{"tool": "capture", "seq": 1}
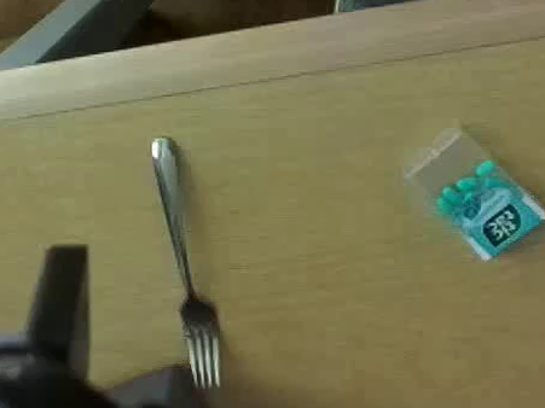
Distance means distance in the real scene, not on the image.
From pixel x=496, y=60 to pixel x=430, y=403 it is 24.0 centimeters.
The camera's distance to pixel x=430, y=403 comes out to 61.8 centimeters.
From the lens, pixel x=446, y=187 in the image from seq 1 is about 53.8 centimeters away.
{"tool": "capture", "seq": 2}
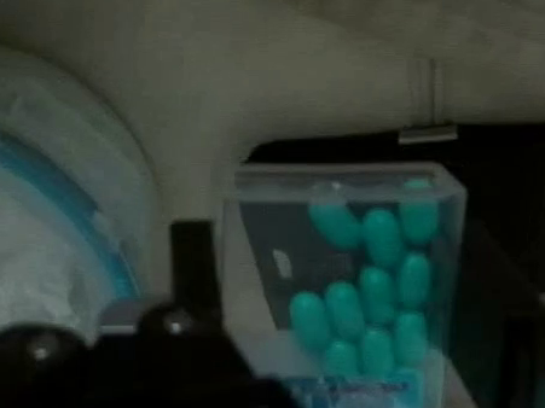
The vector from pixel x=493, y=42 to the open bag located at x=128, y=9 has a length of 12.4 centimeters.
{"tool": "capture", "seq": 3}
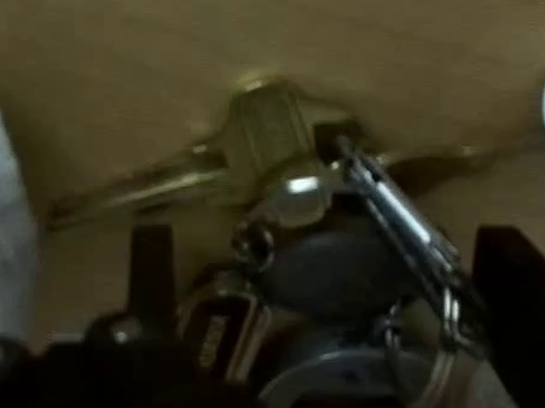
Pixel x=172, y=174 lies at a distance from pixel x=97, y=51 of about 3.0 centimeters.
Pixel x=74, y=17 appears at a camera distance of 14.4 centimeters.
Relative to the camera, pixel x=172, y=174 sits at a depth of 16.7 centimeters.
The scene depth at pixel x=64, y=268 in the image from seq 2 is 30.5 centimeters.
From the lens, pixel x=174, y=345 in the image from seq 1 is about 60.1 centimeters away.
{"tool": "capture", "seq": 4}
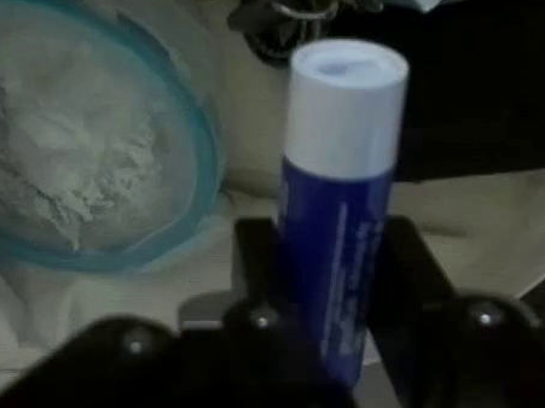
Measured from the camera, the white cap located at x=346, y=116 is 14.1 centimeters away.
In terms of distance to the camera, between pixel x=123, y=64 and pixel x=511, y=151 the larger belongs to pixel x=511, y=151.
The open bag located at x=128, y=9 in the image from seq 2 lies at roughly 31.1 centimeters from the camera.
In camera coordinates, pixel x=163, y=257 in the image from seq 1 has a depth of 56.9 centimeters.
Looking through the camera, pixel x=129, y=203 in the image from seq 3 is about 16.9 centimeters away.
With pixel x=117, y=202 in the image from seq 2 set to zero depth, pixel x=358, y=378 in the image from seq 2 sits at -12.7 centimeters.
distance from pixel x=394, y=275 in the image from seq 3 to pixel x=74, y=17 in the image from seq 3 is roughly 8.3 centimeters
